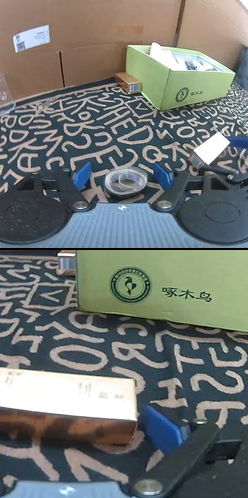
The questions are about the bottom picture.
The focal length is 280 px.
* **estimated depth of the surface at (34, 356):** 19.7 cm
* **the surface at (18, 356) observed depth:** 19.4 cm
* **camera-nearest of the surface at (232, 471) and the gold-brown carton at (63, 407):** the surface at (232, 471)
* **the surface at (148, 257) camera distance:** 20.7 cm
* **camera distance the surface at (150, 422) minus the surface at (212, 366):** -9.4 cm
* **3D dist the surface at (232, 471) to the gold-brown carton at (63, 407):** 8.2 cm
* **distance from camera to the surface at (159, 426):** 11.3 cm
